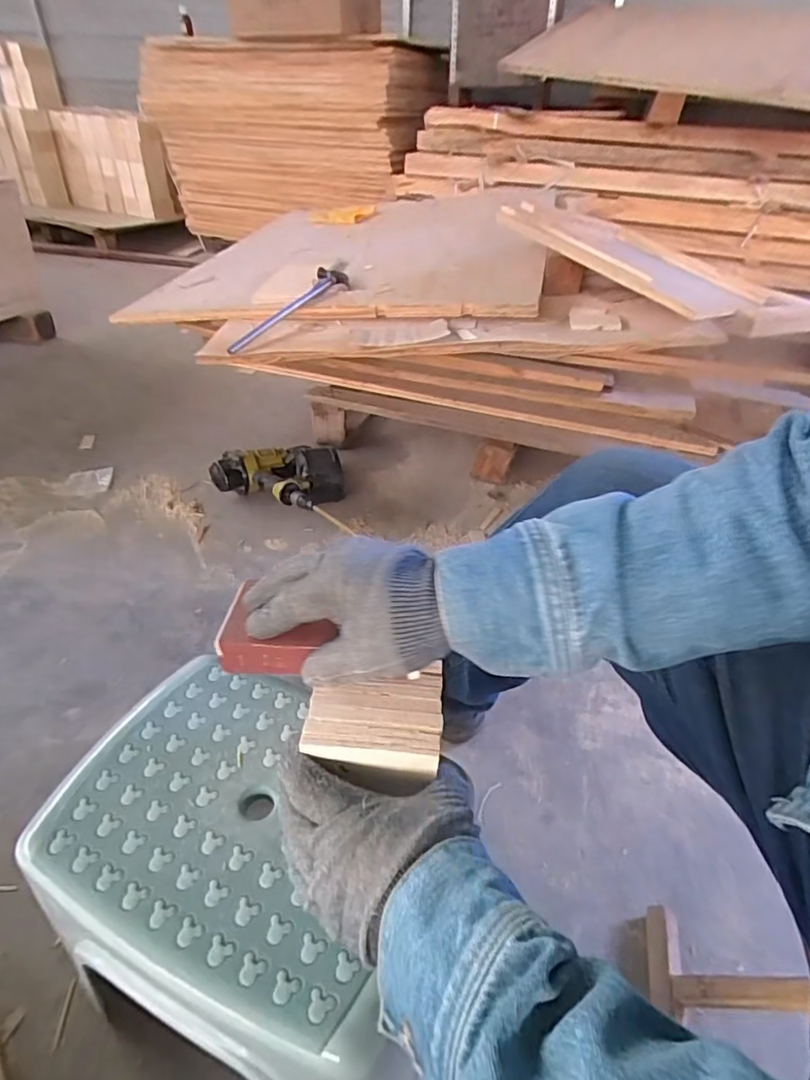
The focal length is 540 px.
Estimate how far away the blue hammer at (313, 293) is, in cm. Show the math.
Opposite edges: (227, 348), (347, 276)
Real span across the line of sight: about 29.4 cm
Span in the image = sqrt((347 - 227)^2 + (348 - 276)^2) = 140 px
Distance = focal length * real span / span in the image = 540 * 29.4 / 140 = 113.4 cm
